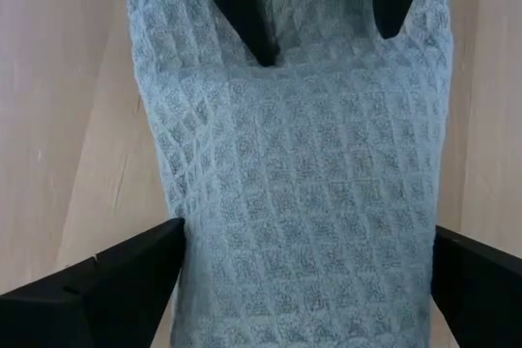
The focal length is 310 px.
**Question:** Give the straight-line distance between the grey waffle towel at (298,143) and the tool tip. Answer in meters.
**Answer:** approx. 0.034 metres

